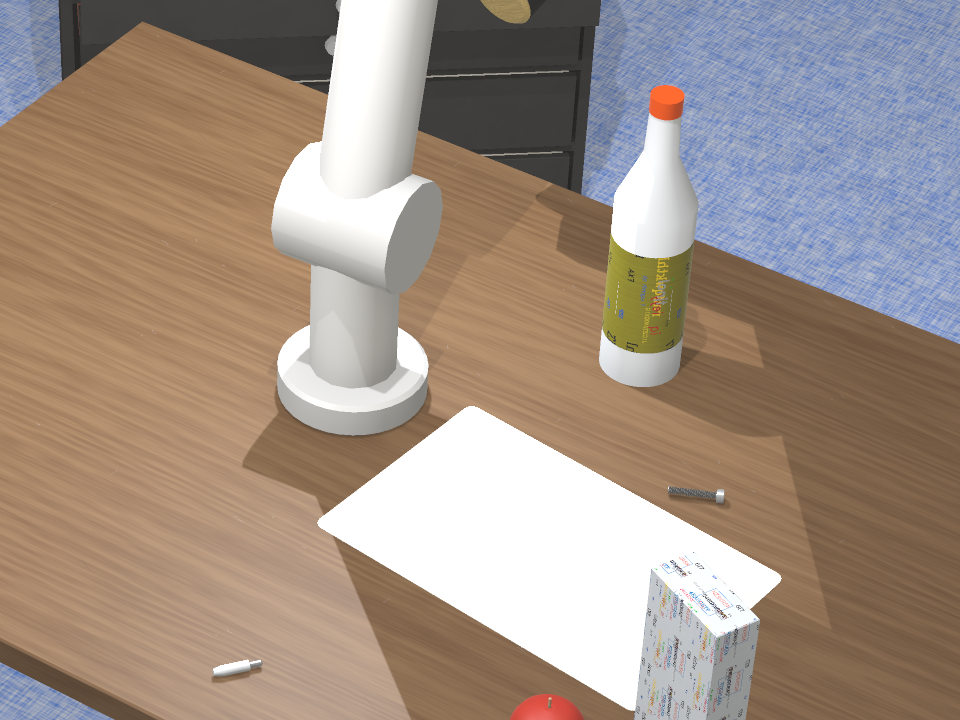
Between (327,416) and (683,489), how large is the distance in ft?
1.069

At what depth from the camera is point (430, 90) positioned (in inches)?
173.54

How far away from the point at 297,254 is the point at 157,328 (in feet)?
0.799

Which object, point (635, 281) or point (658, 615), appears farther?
point (635, 281)

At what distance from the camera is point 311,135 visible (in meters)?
3.162

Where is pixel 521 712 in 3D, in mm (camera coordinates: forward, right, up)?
(2465, 33, -281)

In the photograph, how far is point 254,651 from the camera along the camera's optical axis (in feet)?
8.457

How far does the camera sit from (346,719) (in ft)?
8.274

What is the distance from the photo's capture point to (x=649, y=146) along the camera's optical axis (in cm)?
273.7

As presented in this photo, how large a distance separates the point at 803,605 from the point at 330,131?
57.5cm

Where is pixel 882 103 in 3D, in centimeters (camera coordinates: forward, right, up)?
(491.6, 63.9, 40.7)

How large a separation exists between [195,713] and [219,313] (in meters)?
0.526

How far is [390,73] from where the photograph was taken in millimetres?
2620

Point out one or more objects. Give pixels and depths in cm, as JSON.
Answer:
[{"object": "bolt", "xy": [699, 493], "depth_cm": 274.9}, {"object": "bottle", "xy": [650, 255], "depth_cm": 277.7}]

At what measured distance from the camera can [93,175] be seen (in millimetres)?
3090

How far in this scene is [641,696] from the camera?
2.497 meters
